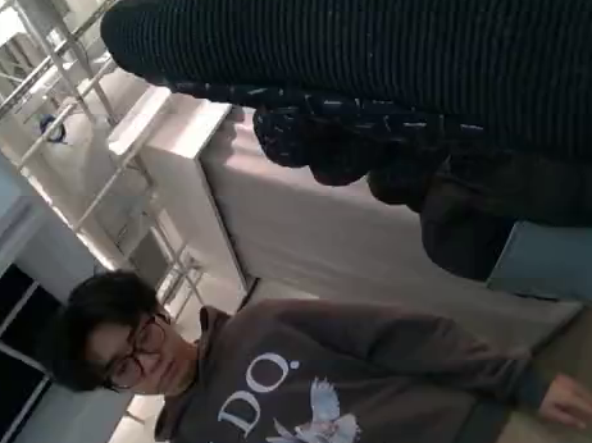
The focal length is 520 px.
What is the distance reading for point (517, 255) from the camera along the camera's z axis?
128.6cm

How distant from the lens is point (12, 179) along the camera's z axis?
215.4 centimetres

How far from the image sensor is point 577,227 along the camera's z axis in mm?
1150

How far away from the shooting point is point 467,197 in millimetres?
1326

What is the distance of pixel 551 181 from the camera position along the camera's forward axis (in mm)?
1147

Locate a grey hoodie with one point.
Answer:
[313, 423]

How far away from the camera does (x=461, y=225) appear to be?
54.39 inches

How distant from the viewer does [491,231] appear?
51.78 inches
